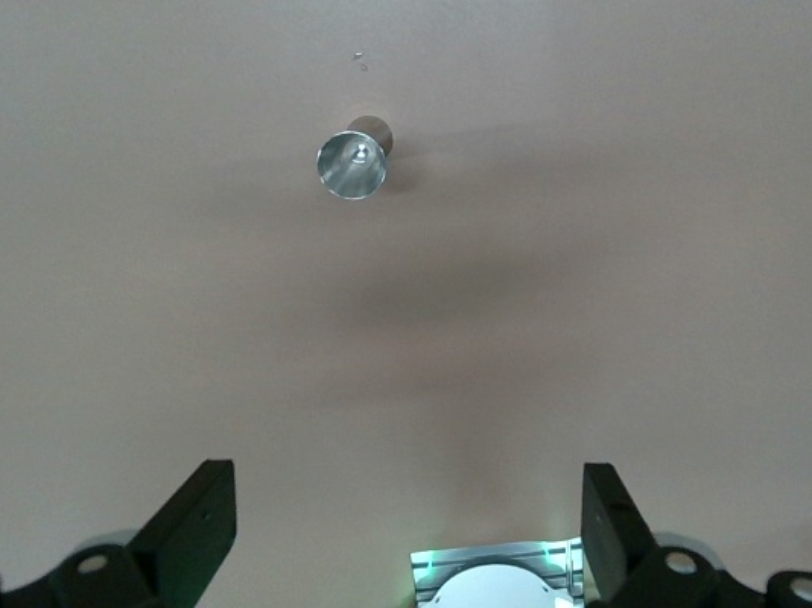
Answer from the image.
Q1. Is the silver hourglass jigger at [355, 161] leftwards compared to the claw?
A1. yes

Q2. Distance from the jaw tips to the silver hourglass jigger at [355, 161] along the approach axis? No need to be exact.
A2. About 0.25 m along the axis.

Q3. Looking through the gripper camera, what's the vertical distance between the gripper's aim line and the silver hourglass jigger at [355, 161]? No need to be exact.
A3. Looks like 0.10 m up.

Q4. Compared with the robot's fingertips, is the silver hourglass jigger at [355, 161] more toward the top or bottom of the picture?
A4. The silver hourglass jigger at [355, 161] is closer to the top edge than the robot's fingertips.

